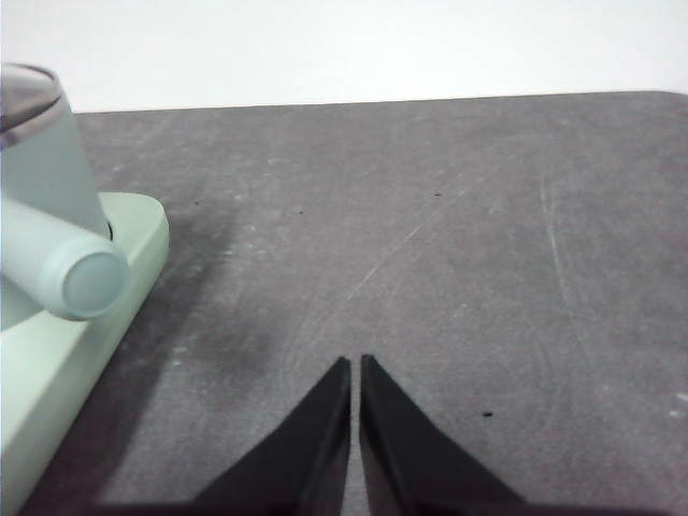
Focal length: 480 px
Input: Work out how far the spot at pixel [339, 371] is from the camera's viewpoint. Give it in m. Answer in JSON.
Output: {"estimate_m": 0.111}
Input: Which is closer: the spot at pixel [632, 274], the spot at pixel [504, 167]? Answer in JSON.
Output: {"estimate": "spot at pixel [632, 274]"}
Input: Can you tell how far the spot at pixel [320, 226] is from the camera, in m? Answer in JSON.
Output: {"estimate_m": 0.409}
